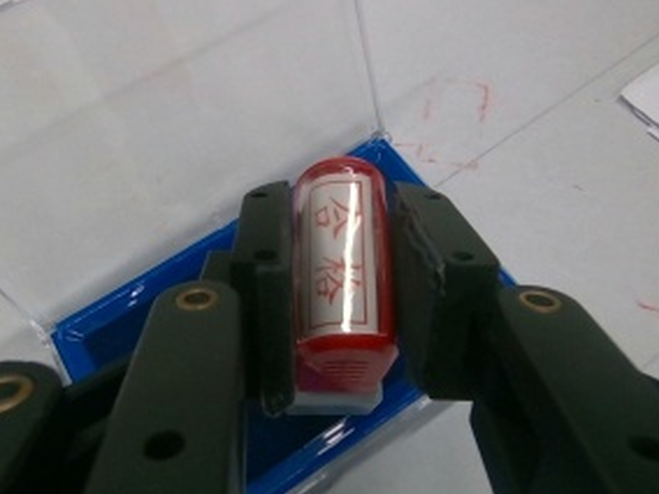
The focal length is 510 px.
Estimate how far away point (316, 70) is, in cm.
22.0
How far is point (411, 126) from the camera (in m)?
0.205
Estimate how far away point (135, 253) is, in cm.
18.9
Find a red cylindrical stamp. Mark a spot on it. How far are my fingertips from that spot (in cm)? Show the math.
Where the fingertips would meet: at (328, 252), depth ≈ 10.8 cm
Red cylindrical stamp: at (344, 318), depth ≈ 9.9 cm
Ahead = object depth − fingertip depth = 9.9 − 10.8 = -0.9 cm
Right of the fingertips ≈ 0.3 cm
Down from the fingertips ≈ 1.4 cm
Distance = √(ahead² + right² + down²) = √((-0.9)² + 0.3² + 1.4²) = 1.7 cm
